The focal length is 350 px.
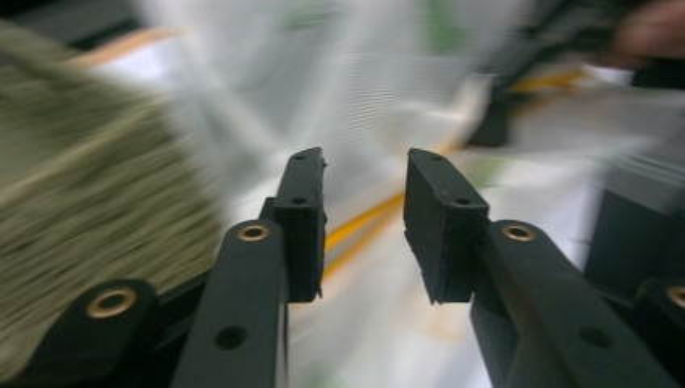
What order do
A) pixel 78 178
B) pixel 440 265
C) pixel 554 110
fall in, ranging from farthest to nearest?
pixel 554 110
pixel 78 178
pixel 440 265

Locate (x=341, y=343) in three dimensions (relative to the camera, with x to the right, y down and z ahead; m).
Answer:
(-0.001, 0.077, 0.181)

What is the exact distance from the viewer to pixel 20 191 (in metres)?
0.11

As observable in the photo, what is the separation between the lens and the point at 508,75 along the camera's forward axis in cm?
23.7

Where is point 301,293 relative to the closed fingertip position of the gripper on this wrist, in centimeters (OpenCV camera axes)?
(-1.5, 2.9, -2.0)

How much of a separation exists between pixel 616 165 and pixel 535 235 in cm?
24.1

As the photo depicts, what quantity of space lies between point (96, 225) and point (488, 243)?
13.7 centimetres

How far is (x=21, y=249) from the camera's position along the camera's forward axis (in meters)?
0.11

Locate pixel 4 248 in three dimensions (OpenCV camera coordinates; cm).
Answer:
(-10.7, 1.7, 11.0)

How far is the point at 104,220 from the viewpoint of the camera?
5.27 inches

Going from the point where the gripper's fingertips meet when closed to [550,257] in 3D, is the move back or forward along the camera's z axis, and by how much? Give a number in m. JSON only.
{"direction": "back", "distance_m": 0.040}

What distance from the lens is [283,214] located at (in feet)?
0.27

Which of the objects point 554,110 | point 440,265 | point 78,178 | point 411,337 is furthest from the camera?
point 554,110

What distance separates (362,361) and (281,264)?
0.13m

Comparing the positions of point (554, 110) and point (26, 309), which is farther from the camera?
point (554, 110)

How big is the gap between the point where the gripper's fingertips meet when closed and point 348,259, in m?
0.12

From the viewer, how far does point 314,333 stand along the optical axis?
7.30 inches

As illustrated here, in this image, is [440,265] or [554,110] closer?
[440,265]

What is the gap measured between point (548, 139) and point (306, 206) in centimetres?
25.5

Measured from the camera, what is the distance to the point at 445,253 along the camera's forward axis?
8.3 centimetres

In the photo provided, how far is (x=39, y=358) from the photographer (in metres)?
0.05

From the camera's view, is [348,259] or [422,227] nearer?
[422,227]

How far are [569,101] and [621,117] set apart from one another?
0.120 ft

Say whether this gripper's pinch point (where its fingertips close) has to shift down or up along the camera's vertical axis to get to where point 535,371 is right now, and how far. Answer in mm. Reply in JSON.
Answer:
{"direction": "down", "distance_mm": 32}

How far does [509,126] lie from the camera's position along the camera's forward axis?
0.26 metres

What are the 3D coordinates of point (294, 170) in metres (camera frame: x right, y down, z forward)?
(-0.014, -0.007, 0.100)

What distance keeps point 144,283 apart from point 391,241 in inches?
6.77
